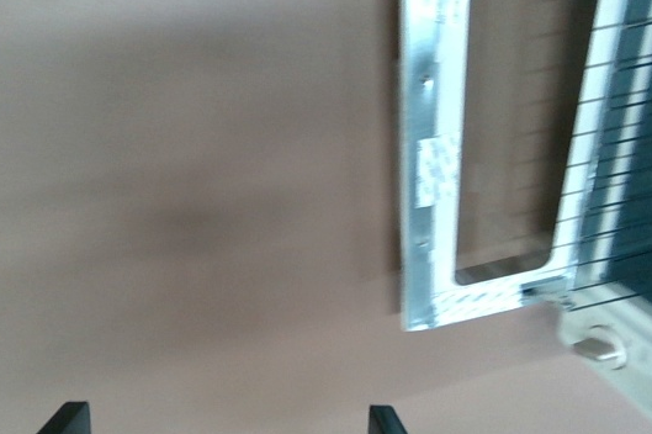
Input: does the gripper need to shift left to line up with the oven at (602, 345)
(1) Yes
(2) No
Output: (2) No
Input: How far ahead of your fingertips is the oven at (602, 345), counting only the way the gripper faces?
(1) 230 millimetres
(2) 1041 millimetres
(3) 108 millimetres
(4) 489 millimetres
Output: (1) 230 millimetres
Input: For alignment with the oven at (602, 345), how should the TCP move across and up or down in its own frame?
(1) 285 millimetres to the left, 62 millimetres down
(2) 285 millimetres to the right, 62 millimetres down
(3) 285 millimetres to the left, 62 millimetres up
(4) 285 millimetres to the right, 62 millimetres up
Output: (2) 285 millimetres to the right, 62 millimetres down
